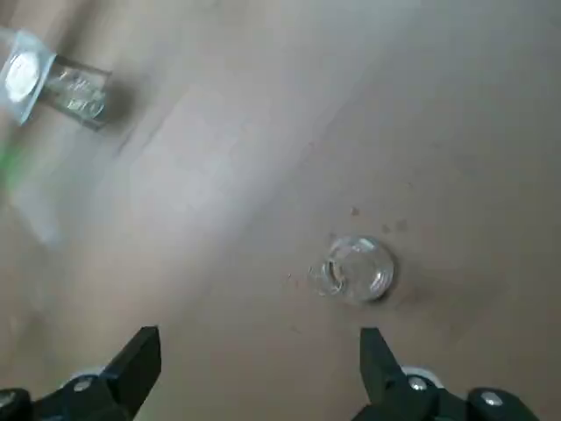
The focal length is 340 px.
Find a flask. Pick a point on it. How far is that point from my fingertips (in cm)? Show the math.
Where the fingertips would meet: pixel (263, 330), depth ≈ 15.6 cm
Flask: pixel (355, 267), depth ≈ 44.6 cm
Ahead = object depth − fingertip depth = 44.6 − 15.6 = 29.0 cm
Right of the fingertips ≈ 10.5 cm
Down from the fingertips ≈ 1.9 cm
Straight-line distance = √(ahead² + right² + down²) = √(29.0² + 10.5² + 1.9²) = 30.9 cm
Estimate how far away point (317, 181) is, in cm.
47.9
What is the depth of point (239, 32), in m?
0.553
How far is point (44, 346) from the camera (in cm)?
67.8
